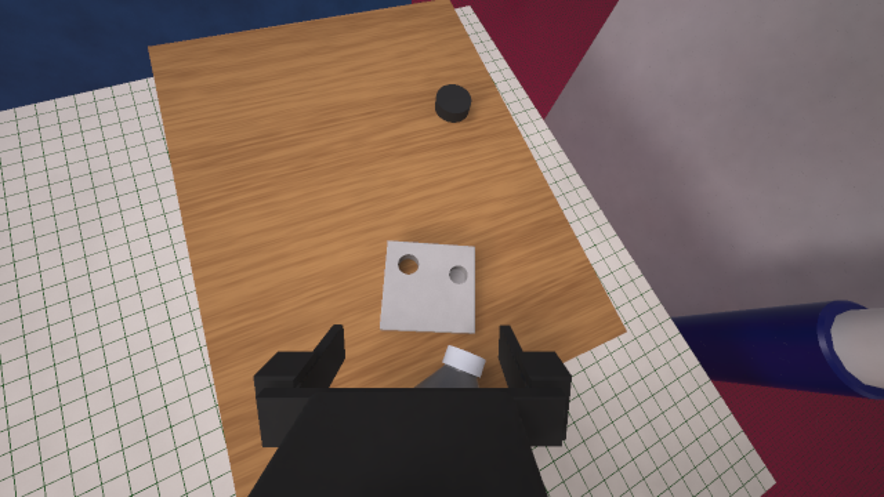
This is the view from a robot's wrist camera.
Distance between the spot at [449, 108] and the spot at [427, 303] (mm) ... 203
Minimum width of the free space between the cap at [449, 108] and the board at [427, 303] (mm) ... 144
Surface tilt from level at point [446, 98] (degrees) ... 1
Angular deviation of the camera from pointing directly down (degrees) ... 19
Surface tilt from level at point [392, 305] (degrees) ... 0
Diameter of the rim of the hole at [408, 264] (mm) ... 18
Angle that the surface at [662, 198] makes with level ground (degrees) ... 90
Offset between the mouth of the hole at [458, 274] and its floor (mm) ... 12
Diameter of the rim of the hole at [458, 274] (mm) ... 16
